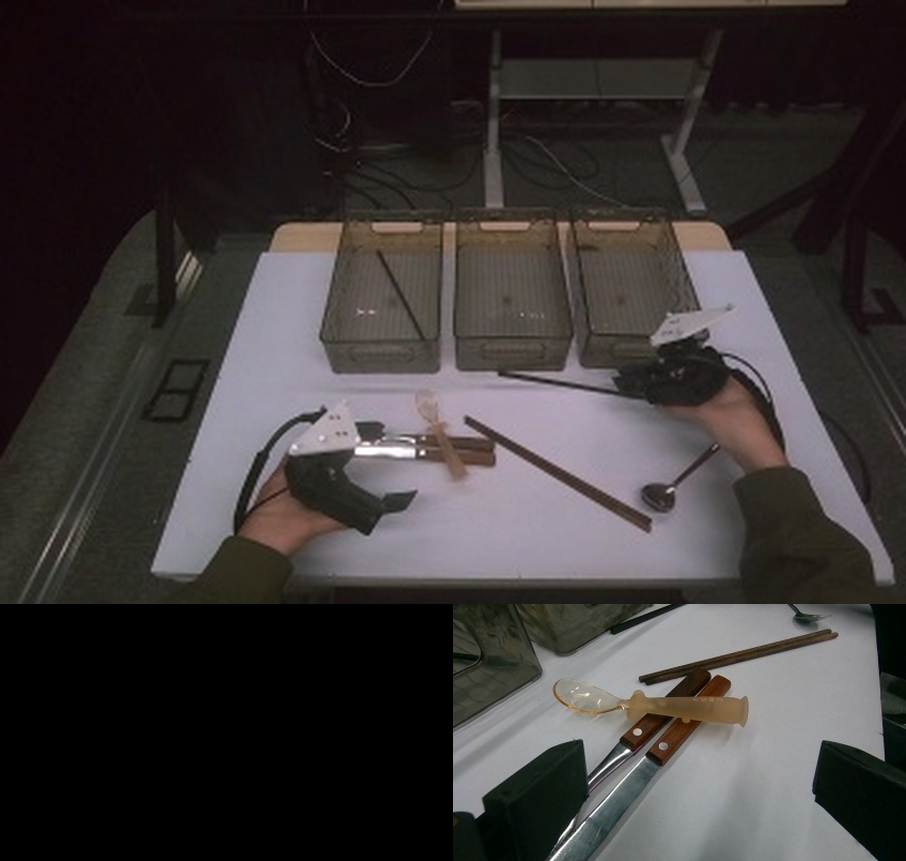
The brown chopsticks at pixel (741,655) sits 22.7 centimetres from the camera.
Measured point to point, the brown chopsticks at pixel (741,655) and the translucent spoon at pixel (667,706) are 11.7 centimetres apart.
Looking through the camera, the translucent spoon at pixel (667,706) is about 15.4 centimetres away.
